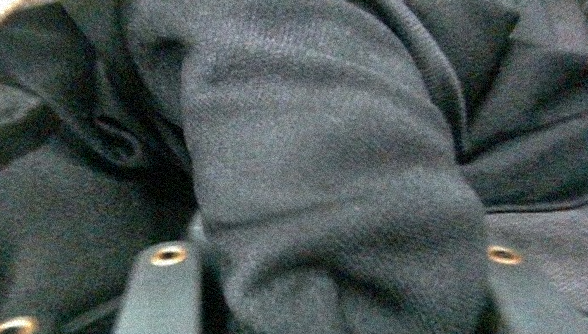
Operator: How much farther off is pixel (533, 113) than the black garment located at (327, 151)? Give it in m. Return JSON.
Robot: {"value_m": 0.080}
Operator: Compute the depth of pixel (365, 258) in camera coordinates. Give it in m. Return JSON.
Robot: {"value_m": 0.063}
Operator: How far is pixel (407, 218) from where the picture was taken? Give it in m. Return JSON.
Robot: {"value_m": 0.062}
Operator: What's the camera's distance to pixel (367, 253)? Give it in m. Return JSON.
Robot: {"value_m": 0.063}
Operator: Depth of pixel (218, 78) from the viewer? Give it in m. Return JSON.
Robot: {"value_m": 0.077}
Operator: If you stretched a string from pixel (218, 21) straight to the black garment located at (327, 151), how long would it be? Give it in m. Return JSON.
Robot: {"value_m": 0.037}
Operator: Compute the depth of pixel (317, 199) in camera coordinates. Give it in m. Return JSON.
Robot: {"value_m": 0.066}
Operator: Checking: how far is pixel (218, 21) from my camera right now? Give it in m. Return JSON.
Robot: {"value_m": 0.079}
